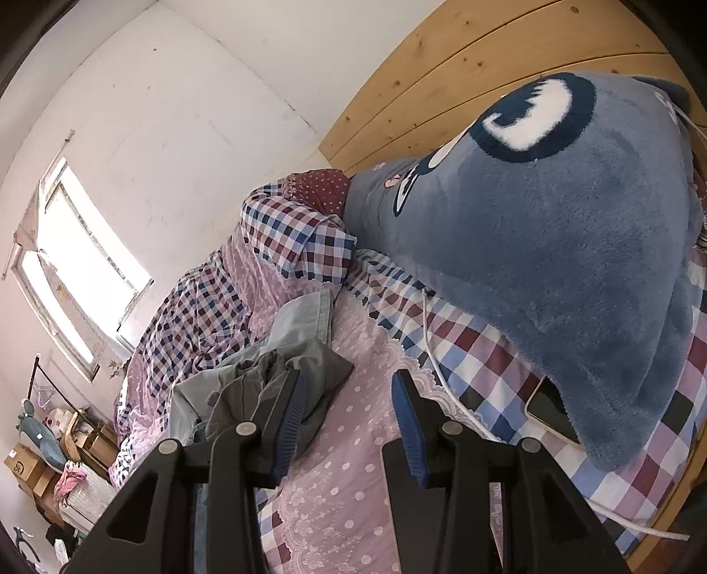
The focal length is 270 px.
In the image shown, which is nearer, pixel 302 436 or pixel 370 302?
pixel 302 436

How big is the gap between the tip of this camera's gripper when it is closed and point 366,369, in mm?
260

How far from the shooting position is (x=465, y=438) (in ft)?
0.225

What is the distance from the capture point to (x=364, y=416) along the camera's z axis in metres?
0.314

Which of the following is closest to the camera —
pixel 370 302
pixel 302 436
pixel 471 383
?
pixel 471 383

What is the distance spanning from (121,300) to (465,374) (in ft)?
5.755

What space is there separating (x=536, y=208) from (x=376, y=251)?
0.615 metres

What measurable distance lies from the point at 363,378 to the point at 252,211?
0.598m

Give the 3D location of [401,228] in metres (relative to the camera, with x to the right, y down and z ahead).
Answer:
(0.094, -0.137, 0.464)

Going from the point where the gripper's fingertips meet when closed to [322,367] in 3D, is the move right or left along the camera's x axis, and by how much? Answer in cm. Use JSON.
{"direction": "left", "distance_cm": 3.8}

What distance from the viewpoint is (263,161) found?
117.6 centimetres

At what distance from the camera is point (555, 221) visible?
11.6 cm

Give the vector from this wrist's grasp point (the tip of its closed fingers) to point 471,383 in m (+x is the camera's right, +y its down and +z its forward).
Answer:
(0.113, 0.035, 0.099)

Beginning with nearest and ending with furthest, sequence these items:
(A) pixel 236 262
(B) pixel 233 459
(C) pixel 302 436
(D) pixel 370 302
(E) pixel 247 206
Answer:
1. (B) pixel 233 459
2. (C) pixel 302 436
3. (D) pixel 370 302
4. (E) pixel 247 206
5. (A) pixel 236 262

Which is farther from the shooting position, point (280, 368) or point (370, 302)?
point (370, 302)

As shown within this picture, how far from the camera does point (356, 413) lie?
32.8 centimetres

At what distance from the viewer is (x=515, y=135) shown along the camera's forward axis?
14.2 cm

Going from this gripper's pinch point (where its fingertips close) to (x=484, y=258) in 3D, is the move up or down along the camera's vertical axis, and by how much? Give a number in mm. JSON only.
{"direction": "up", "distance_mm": 73}

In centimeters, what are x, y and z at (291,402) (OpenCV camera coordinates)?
(-2.0, 3.4, 9.2)

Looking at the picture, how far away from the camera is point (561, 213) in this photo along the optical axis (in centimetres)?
11.1

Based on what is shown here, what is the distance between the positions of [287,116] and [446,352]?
1.408m

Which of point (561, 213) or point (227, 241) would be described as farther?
point (227, 241)

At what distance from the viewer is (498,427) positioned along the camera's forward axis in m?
0.182

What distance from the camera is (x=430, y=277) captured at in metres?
0.324

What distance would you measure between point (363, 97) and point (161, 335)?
1.078 metres

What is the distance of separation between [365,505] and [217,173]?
141.7 centimetres

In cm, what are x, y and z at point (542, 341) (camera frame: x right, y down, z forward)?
(12.9, 2.4, 14.6)
